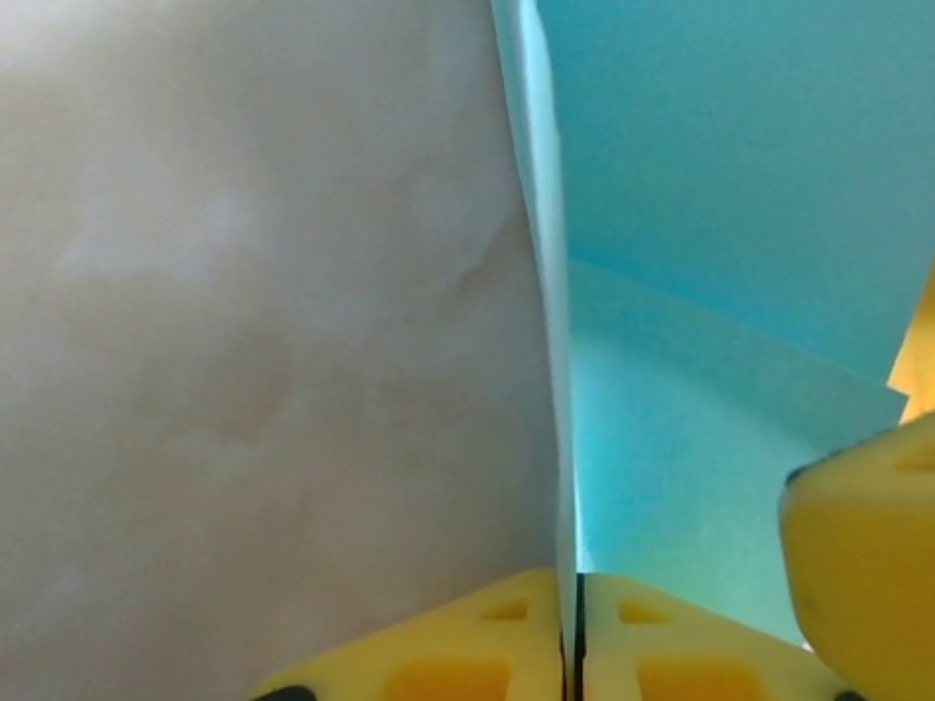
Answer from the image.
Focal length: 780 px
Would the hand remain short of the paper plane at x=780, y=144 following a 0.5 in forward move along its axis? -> Yes.
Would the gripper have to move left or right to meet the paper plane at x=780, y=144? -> Right.
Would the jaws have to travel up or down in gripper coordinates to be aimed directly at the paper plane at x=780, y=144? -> Up.
